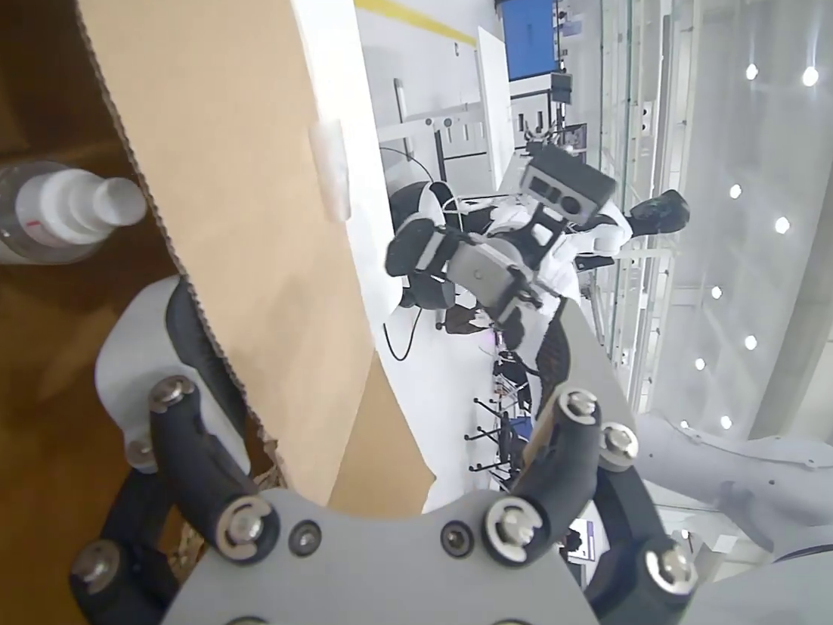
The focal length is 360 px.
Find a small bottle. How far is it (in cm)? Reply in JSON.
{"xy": [35, 212], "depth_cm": 11.7}
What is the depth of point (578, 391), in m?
0.085
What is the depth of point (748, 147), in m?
4.511
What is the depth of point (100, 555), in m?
0.065
